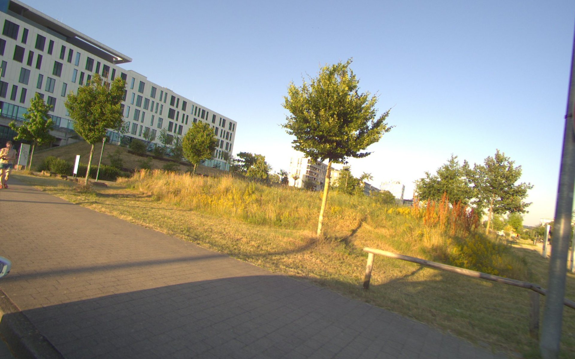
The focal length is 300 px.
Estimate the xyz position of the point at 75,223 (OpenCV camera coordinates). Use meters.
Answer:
(-5.11, 0.83, 7.08)

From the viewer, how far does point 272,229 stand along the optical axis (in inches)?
433

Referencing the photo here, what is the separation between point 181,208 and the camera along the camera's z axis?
13.9 meters

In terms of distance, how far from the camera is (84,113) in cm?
1344

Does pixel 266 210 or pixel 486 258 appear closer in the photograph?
pixel 486 258

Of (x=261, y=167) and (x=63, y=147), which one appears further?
(x=63, y=147)

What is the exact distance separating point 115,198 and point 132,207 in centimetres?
366

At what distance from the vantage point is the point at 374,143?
8521mm

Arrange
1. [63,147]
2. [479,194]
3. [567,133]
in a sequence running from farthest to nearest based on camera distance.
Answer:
[63,147]
[479,194]
[567,133]

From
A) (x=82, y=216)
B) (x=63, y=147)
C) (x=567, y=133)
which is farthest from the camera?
(x=63, y=147)

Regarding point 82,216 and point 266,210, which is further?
point 266,210

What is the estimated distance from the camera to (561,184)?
322 centimetres

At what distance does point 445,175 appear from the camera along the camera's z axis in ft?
96.2

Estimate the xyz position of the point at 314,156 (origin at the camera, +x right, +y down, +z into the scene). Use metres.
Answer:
(0.74, -0.88, 8.73)

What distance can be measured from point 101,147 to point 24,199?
1716 inches

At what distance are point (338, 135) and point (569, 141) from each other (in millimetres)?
5133

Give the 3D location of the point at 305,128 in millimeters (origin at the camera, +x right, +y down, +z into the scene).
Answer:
(454, -1538, 7943)

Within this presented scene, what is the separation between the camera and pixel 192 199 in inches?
577

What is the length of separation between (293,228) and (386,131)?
190 inches

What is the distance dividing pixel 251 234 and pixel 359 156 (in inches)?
160

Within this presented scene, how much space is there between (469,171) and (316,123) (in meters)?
18.1

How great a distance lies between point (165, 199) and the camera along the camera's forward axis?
15.0 meters

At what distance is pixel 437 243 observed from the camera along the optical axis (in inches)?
358
